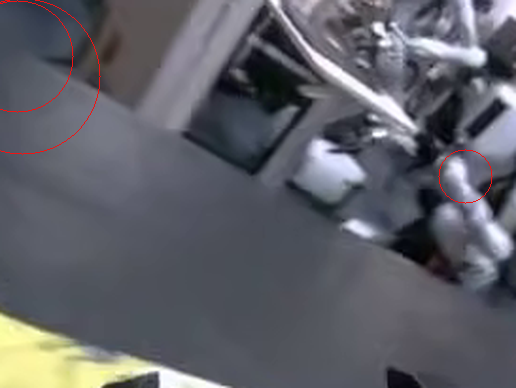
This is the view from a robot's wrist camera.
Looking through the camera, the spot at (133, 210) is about 48.3 centimeters away.
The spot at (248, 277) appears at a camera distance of 51.1 centimeters.
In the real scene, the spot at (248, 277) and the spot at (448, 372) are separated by 24.3 centimeters, point to point.
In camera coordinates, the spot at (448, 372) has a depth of 60.4 centimeters.
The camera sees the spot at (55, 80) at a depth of 57.4 centimeters.
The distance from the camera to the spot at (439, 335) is 65.5 centimeters.
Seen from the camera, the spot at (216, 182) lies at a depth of 61.4 centimeters.
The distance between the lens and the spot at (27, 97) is 52.0 centimeters.
